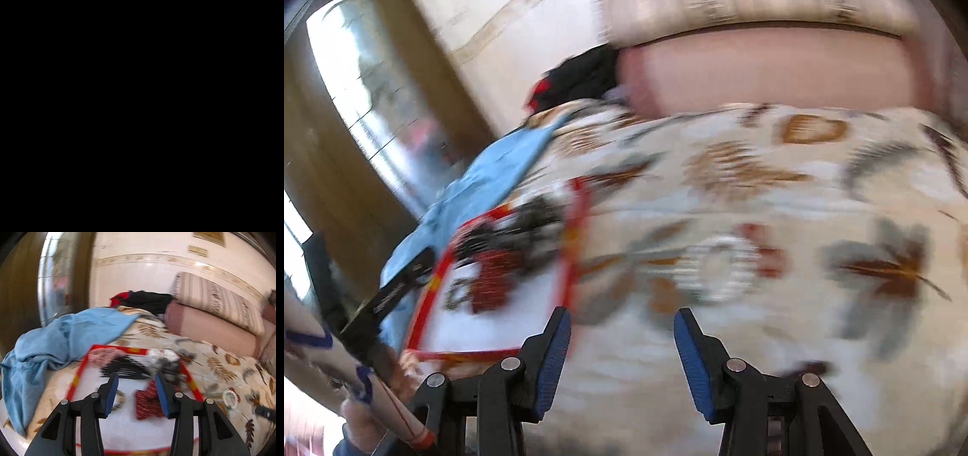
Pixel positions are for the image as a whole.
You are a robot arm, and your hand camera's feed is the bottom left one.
If you measured from the camera, would the spot at pixel 177,327 or the tray located at 76,378 be closer? -> the tray located at 76,378
Measure the straight-line distance from the tray located at 76,378 to the dark red pouch located at 149,402. In metres, please. -> approx. 0.153 meters
Which object, the dark red pouch located at 149,402 or the spot at pixel 163,393, has more distance to the camera? -> the dark red pouch located at 149,402
Distance from camera: which is greater, the spot at pixel 179,379 or the spot at pixel 193,301? -> the spot at pixel 193,301
How far does the camera sit from the spot at pixel 207,365? In metres, please. -> approx. 0.332 meters
Which is the more distant of the spot at pixel 121,257 and the spot at pixel 130,375? -> the spot at pixel 121,257
